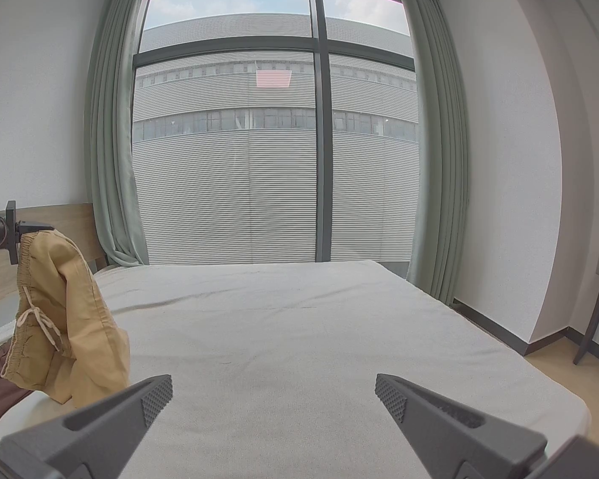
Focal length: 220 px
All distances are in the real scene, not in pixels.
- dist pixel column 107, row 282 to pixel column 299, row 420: 1272 millimeters
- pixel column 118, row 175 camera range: 1161 millimeters
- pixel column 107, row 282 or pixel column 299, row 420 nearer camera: Pixel column 299, row 420
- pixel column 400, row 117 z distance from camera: 1484 millimeters
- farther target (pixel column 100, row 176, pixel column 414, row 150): Pixel column 414, row 150
